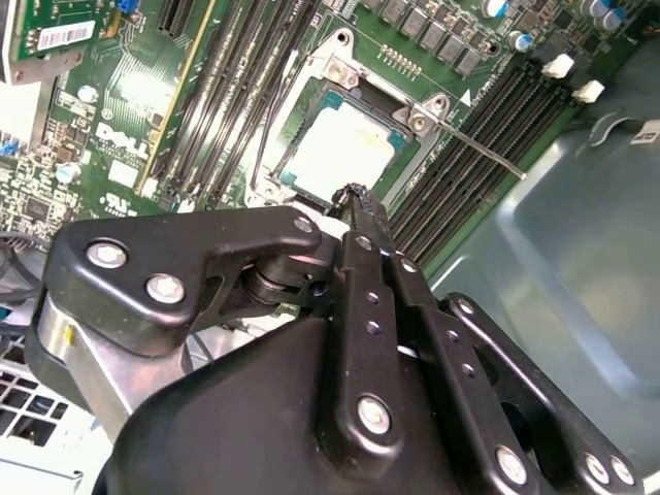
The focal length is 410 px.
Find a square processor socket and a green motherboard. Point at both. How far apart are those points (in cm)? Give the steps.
Square processor socket: pixel (347, 146), depth ≈ 20.3 cm
Green motherboard: pixel (326, 93), depth ≈ 19.2 cm
Offset across the image ≈ 2.5 cm
Depth offset = 20.3 − 19.2 = 1.1 cm
Straight-line distance = √(offset across the image² + depth offset²) = √(2.5² + 1.1²) = 2.7 cm
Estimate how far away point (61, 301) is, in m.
0.070
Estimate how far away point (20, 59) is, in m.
0.126
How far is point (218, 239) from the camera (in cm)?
9.3
